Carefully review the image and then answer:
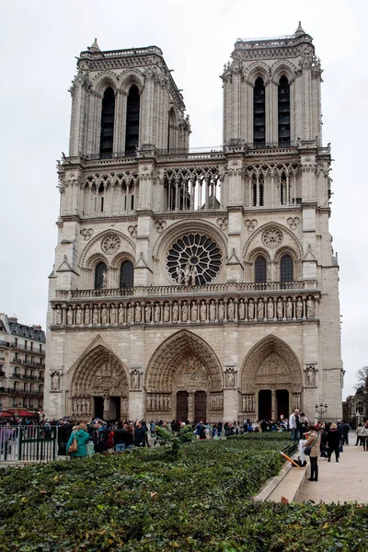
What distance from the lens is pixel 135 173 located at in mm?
41625

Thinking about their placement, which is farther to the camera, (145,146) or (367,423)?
(145,146)

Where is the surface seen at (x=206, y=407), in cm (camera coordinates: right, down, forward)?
(127, 739, 3862)

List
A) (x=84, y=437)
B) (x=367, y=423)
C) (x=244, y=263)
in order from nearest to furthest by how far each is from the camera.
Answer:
(x=84, y=437) → (x=367, y=423) → (x=244, y=263)

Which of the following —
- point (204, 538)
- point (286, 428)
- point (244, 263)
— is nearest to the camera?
point (204, 538)

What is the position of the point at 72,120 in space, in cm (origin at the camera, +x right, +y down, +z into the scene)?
(-705, -978, 4322)

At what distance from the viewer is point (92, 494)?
8820 mm

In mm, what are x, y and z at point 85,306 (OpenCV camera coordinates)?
(-5758, 1794, 39875)

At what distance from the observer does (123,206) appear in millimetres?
41781

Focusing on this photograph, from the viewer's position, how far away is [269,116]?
4138cm

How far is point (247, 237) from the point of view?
39719mm

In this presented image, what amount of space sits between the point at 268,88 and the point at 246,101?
1.62 meters

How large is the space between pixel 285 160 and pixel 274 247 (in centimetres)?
515

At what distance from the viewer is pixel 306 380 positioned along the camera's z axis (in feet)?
117

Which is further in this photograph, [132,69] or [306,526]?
[132,69]

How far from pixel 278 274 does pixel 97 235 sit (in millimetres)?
11145

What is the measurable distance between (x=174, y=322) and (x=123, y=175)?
9963 millimetres

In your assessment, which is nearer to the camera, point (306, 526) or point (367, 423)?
point (306, 526)

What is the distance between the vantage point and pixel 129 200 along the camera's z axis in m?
41.9

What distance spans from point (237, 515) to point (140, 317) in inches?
1225

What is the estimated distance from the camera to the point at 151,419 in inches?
1499

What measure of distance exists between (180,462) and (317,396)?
77.4 ft

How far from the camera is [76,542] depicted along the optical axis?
6.43m
